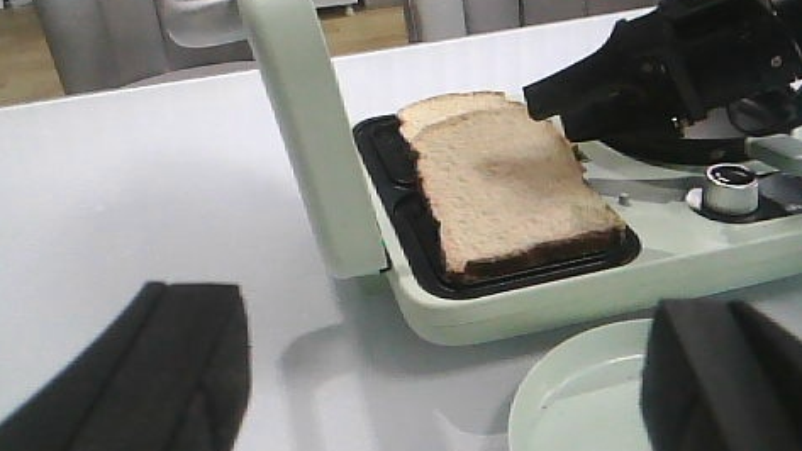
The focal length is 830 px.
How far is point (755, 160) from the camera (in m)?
0.57
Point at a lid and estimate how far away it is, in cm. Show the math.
Position in the image: (278, 12)
Endpoints: (271, 99), (334, 79)
Apparent size = √((334 − 271)² + (99 − 79)²) = 66 px
Physical size ≈ 2.9 cm
Distance = focal length × physical size / apparent size = 830 × 2.9 / 66 = 36.5 cm
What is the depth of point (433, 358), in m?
0.50
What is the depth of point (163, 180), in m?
0.71
